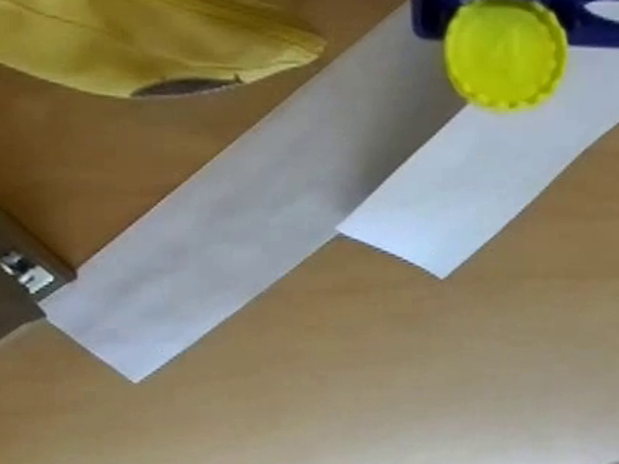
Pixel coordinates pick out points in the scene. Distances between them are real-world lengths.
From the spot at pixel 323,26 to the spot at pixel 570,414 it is 0.297 metres.
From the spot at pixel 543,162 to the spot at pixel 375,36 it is 0.110 metres.
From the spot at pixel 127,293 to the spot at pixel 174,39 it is 0.178 metres.
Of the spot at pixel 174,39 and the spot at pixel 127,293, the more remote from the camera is the spot at pixel 127,293.
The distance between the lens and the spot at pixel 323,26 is 0.542 metres.
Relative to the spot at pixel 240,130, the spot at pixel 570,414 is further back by 0.098 metres.
